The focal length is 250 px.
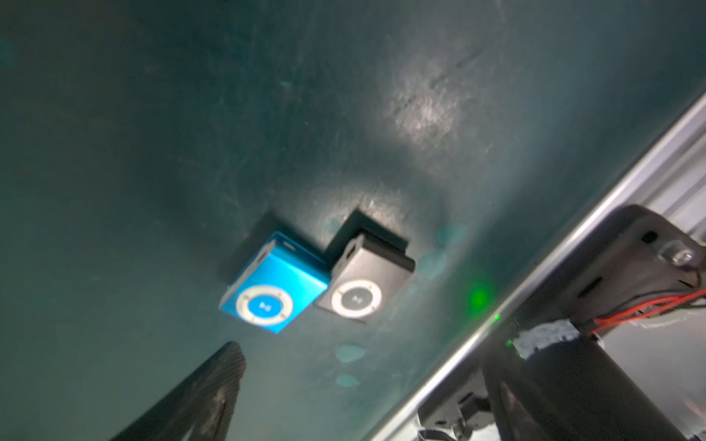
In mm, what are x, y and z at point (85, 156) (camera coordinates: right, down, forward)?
(-90, -18, 80)

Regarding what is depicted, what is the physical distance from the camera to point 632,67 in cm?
8.9

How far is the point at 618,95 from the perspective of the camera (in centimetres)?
9.3

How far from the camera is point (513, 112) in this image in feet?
0.300

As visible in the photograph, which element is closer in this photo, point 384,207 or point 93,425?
point 384,207

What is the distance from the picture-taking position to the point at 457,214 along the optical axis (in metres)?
0.111

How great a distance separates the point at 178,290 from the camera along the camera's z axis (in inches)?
4.36

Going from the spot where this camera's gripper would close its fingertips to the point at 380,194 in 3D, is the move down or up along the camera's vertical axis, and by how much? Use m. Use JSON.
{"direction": "up", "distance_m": 0.059}

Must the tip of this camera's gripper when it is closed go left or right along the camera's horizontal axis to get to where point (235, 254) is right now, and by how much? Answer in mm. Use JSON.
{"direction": "left", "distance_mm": 54}

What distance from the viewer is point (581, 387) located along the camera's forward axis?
126mm

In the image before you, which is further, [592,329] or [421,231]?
[592,329]

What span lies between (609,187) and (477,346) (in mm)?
109

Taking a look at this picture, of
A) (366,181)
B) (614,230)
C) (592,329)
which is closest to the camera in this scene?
(366,181)

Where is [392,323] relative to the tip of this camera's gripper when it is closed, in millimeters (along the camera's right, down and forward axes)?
(17, 7, 47)

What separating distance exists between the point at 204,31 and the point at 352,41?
0.136 ft

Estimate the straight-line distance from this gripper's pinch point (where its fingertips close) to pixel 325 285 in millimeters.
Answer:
30

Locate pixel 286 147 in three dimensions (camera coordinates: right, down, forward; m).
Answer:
(-0.026, -0.022, 0.087)

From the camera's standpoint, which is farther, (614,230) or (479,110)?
(614,230)

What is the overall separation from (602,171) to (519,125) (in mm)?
52

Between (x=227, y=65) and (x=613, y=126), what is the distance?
0.144 metres

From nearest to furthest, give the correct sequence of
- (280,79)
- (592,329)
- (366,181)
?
(280,79)
(366,181)
(592,329)

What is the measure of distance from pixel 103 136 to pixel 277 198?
0.055 meters

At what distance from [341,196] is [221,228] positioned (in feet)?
0.163

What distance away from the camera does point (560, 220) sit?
12.1 cm

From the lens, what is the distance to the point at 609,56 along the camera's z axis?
8.6 centimetres

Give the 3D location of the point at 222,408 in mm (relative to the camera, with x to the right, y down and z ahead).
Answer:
(-48, 61, 84)

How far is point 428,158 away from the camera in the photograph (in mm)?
96
